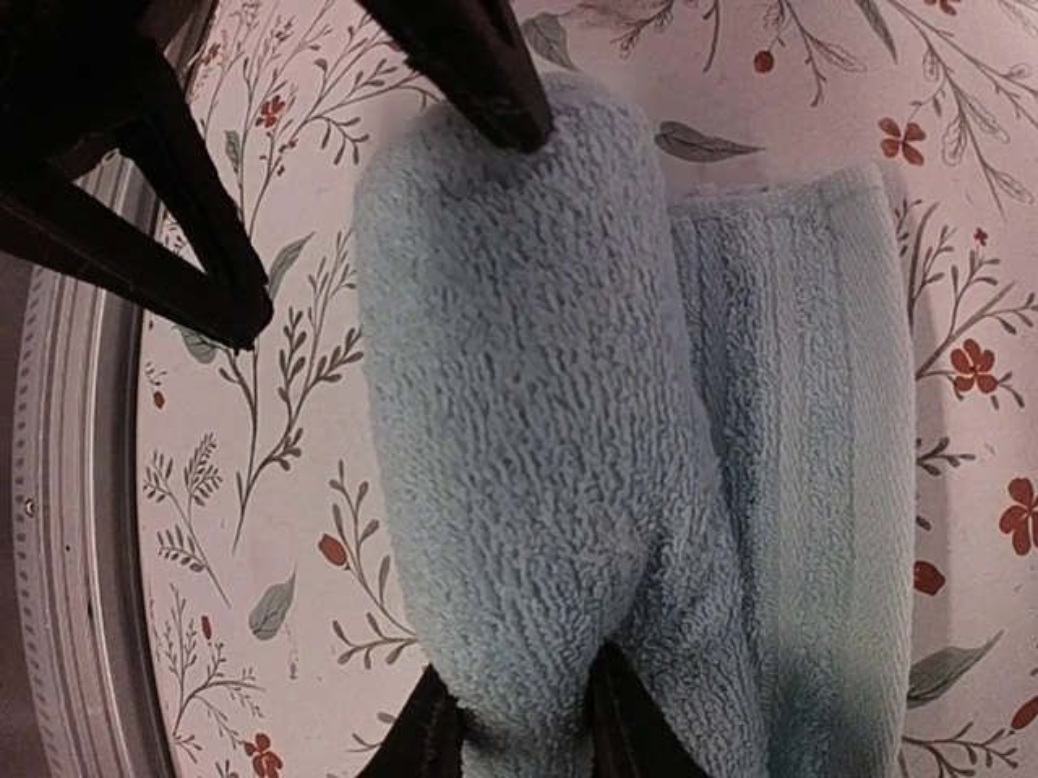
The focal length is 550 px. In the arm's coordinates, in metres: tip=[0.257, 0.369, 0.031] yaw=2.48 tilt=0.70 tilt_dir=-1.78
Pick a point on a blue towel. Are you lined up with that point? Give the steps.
Blue towel: at (643, 404)
Spot straight below the gripper: (566, 633)
Error right in the picture ≈ 0.024 m
Error up in the picture ≈ 0.045 m
Picture right, in the arm's axes = (cos(yaw), sin(yaw)) = (cos(2.48), sin(2.48)) = (-0.789, 0.614)
Picture up, in the arm's axes = (-sin(yaw), cos(yaw)) = (-0.614, -0.789)
Move = error right × picture right + error up × picture up = 0.024 × (-0.789, 0.614) + 0.045 × (-0.614, -0.789) = (-0.047, -0.021) m
New position = tip + move = (0.257, 0.369) + (-0.047, -0.021) = (0.210, 0.348) m
Distance to move = √((-0.047)² + (-0.021)²) = 0.051 m
Lined up (within 0.02 m)? 0.051 ≥ 0.02, so no
